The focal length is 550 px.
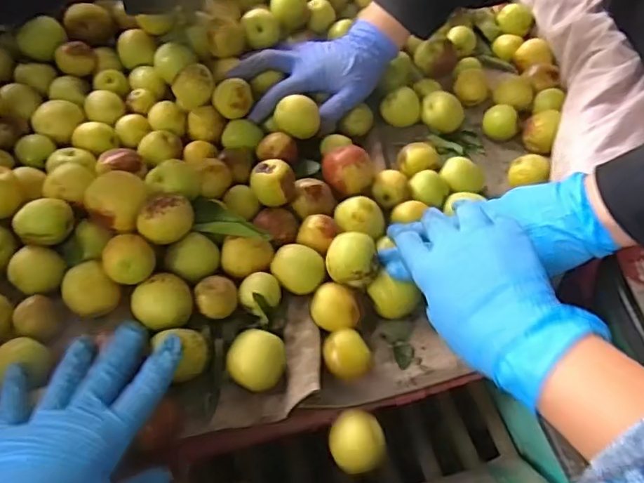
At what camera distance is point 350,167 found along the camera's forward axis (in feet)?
1.487

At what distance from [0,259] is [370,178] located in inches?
11.16

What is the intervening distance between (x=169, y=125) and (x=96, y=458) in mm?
304

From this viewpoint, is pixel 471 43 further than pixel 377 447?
Yes

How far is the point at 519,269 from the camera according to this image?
12.58 inches

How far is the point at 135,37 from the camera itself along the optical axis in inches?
20.95

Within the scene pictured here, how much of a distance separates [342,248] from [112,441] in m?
0.195

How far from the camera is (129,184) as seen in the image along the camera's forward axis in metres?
0.386

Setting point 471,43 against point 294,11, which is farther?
point 471,43

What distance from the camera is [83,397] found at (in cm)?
29.8

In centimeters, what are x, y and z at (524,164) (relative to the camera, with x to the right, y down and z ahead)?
(18.5, -7.0, 50.0)

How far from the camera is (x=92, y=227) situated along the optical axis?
397 mm

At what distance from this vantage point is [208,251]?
0.407 m

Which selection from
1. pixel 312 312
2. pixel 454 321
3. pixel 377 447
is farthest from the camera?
pixel 312 312

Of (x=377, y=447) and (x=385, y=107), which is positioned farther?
(x=385, y=107)

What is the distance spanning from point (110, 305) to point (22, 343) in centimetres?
6.0

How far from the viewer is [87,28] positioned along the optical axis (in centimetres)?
51.3

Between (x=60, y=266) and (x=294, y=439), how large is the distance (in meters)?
0.227

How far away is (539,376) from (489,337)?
0.035 metres

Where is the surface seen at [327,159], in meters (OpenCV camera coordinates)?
(0.004, -0.070, 0.466)

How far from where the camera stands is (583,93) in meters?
0.501

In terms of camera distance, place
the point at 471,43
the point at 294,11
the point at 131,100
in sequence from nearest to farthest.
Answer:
the point at 131,100 → the point at 294,11 → the point at 471,43

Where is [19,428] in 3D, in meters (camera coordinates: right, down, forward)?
(-0.158, 0.098, 0.286)
